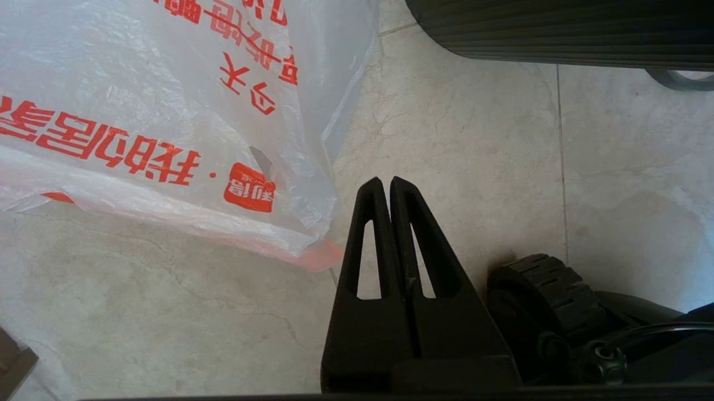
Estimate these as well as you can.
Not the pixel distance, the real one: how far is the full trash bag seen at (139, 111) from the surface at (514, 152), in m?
0.37 metres
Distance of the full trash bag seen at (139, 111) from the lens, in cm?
25 centimetres
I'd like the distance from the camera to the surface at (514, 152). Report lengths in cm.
42 centimetres
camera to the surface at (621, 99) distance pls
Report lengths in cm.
44 centimetres
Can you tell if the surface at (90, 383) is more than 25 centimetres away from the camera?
yes
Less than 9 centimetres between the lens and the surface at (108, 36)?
no
